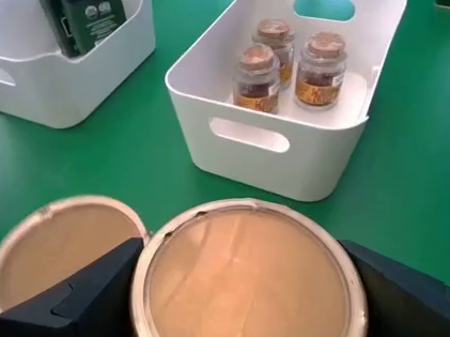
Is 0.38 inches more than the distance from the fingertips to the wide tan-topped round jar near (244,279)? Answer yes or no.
No
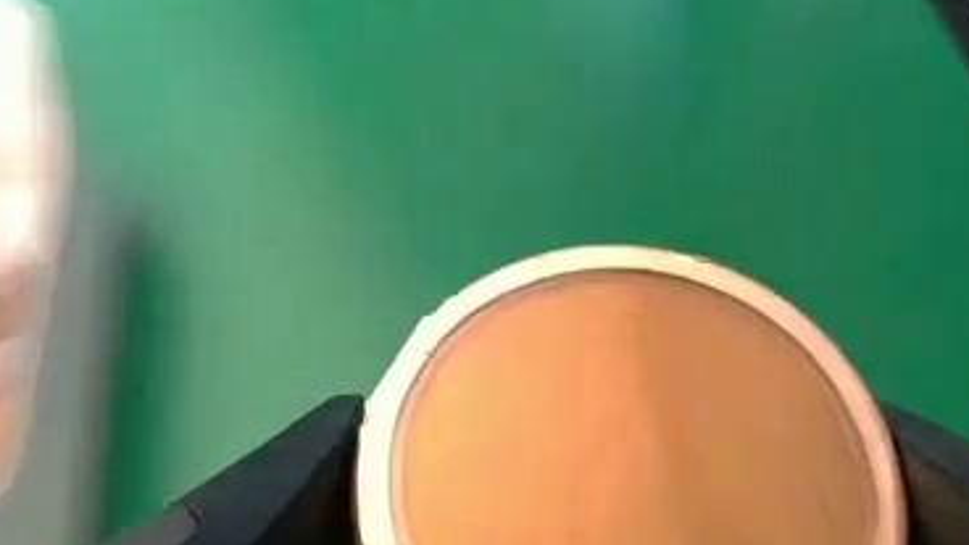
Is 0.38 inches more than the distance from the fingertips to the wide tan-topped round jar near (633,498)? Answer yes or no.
No
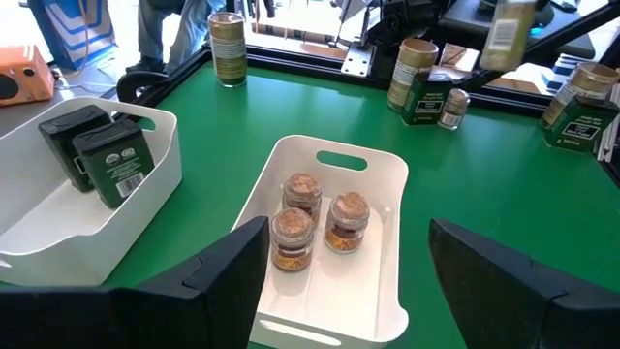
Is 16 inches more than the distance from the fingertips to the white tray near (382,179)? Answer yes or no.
Yes
